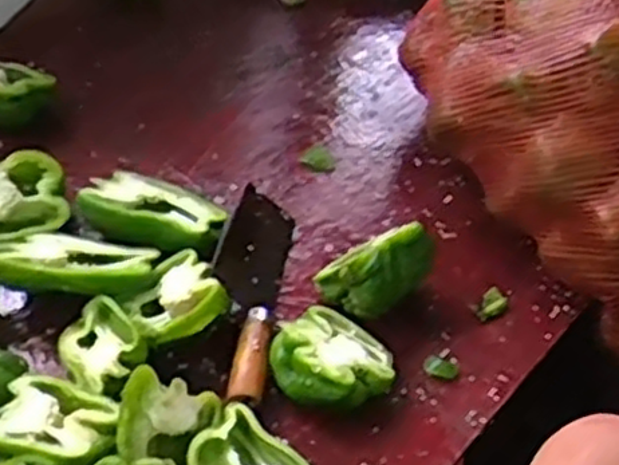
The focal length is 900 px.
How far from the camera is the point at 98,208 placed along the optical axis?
781 mm

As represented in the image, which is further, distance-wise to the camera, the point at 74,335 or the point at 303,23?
the point at 303,23

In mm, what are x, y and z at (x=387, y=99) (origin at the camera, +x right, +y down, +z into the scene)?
(84, -139, 958)

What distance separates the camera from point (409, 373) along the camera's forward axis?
722mm

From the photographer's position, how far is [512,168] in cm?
76.2

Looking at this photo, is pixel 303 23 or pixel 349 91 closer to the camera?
pixel 349 91

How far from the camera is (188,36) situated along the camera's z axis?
3.392 ft

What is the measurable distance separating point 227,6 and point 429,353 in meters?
0.511

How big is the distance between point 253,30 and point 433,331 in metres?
0.459

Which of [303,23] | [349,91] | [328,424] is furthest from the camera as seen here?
[303,23]

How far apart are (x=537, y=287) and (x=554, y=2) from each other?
0.244 meters

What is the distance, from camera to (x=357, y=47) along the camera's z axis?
101.3 cm

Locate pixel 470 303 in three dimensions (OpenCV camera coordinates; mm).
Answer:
(140, 61, 770)

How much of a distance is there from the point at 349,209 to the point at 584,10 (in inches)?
10.77

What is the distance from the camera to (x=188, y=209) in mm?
798

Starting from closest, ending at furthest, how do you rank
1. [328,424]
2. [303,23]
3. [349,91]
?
[328,424], [349,91], [303,23]

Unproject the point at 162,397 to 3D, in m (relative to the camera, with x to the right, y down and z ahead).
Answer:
(-0.104, 0.118, 0.652)

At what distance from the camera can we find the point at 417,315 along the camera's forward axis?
2.539ft

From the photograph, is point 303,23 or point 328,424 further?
point 303,23

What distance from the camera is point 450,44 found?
0.800 meters

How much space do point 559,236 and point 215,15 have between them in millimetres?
489

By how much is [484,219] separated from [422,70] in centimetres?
15.0

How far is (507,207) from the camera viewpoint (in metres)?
0.768
